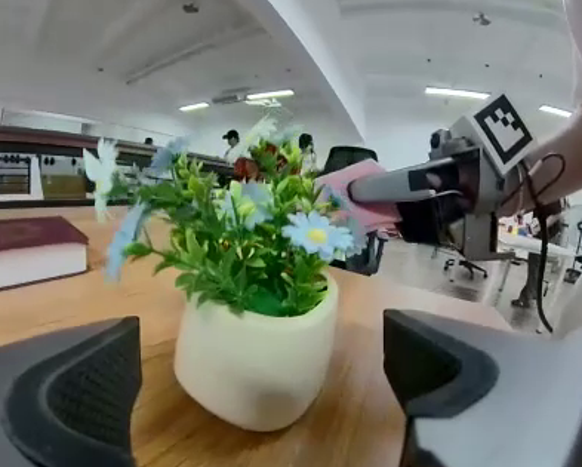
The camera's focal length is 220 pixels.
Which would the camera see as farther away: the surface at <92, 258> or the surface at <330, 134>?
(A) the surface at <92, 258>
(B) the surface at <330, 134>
B
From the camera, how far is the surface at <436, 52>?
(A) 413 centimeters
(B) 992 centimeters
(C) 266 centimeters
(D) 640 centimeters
C
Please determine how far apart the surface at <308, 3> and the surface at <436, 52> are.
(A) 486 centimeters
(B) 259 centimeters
B
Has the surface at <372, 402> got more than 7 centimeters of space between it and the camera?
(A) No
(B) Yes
B
